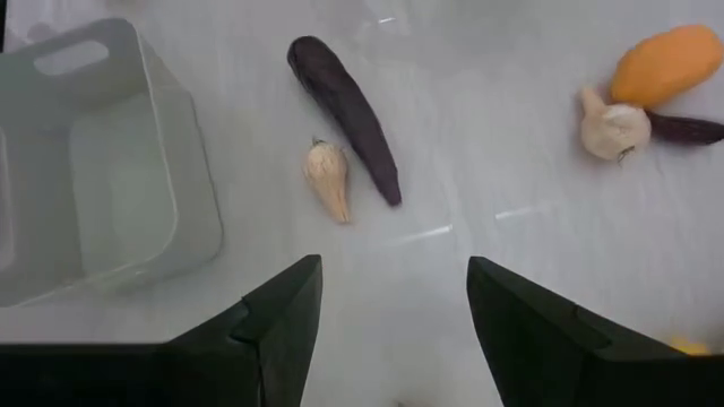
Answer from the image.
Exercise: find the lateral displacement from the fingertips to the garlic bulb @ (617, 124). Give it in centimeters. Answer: 17.0 centimeters to the right
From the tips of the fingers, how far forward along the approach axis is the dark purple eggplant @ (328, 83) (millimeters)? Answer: 216 millimeters
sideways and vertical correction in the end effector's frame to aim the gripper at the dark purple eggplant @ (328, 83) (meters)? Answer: 0.039 meters to the left and 0.045 meters up
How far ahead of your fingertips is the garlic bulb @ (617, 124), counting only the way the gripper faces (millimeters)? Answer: 168 millimeters
